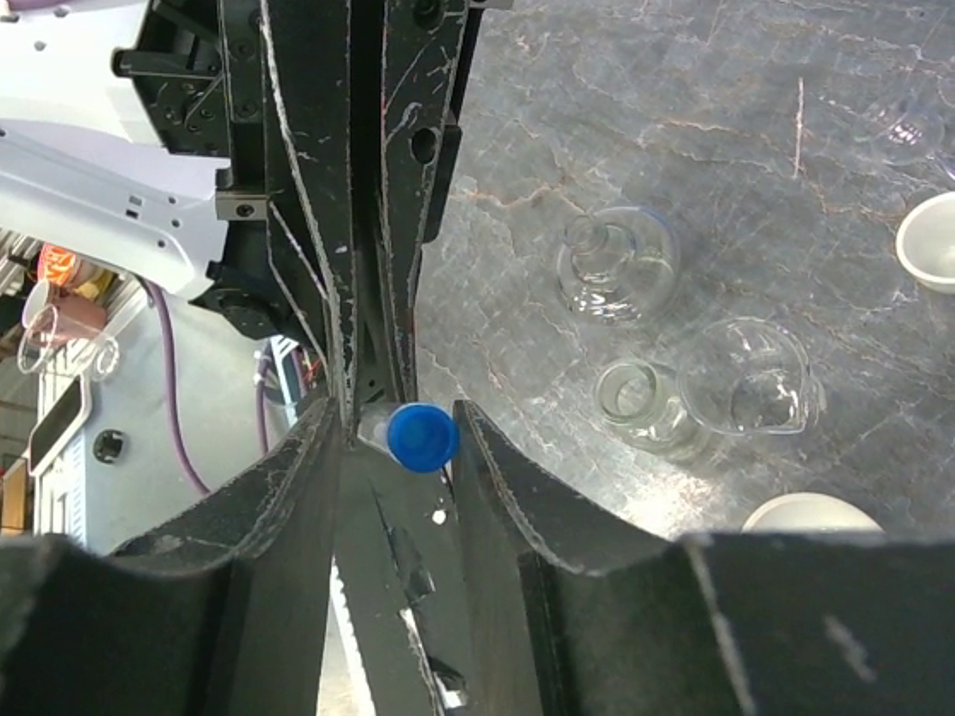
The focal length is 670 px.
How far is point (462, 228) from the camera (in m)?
0.550
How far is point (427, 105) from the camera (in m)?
0.174
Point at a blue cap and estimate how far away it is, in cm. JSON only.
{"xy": [421, 436], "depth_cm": 12.6}
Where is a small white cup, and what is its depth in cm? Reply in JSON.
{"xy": [926, 234], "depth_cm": 31.1}
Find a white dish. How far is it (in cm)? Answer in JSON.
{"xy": [802, 510], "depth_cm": 31.4}
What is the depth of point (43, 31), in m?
0.291
